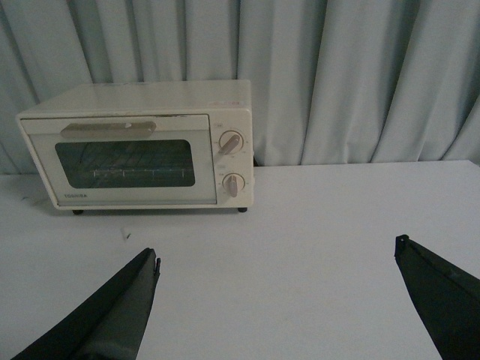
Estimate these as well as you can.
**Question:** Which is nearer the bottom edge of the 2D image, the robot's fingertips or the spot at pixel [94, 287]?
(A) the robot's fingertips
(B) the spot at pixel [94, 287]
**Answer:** (B)

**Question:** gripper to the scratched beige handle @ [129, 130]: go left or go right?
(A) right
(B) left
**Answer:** (B)

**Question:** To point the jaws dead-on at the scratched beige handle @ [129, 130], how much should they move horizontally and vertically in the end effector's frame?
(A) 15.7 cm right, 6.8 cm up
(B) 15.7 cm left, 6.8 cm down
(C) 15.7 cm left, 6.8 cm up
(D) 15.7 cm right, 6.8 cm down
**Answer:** (B)

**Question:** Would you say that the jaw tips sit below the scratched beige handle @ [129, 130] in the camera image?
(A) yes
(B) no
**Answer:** (A)

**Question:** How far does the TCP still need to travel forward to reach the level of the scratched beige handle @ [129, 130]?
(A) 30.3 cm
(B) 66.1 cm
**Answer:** (A)

